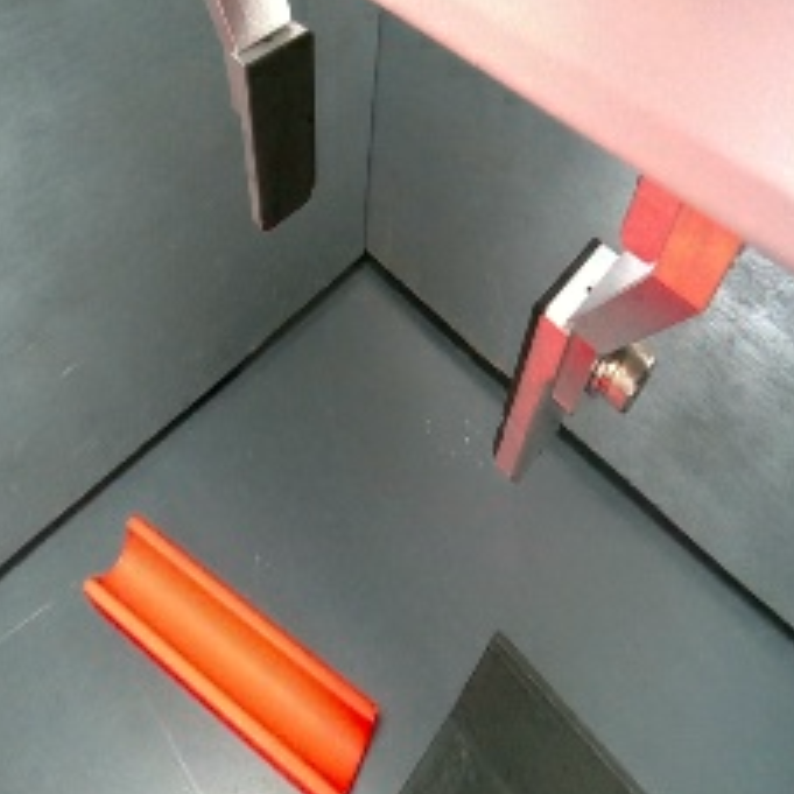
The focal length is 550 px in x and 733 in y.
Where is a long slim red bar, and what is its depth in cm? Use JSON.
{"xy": [306, 718], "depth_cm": 25.4}
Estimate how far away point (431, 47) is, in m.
0.381
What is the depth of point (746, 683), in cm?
27.5
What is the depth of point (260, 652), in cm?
26.7
